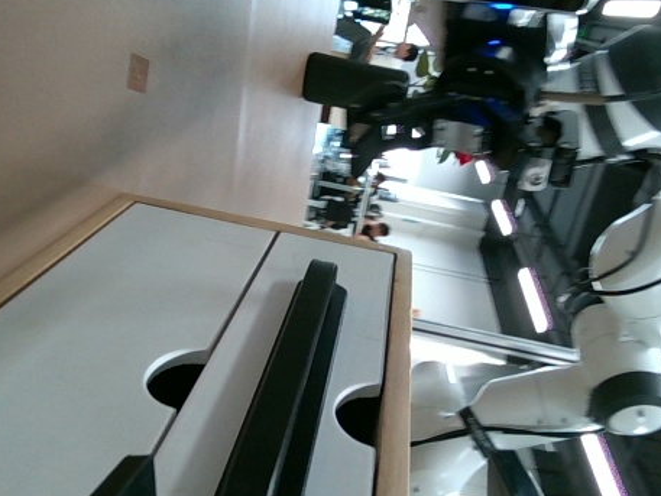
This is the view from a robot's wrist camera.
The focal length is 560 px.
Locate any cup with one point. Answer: No cup in view, so I can't say.
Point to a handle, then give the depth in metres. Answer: 285,433, 0.186 m
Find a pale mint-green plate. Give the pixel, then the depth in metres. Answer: This image doesn't seem to have a pale mint-green plate in it.
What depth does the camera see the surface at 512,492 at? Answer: about 0.122 m
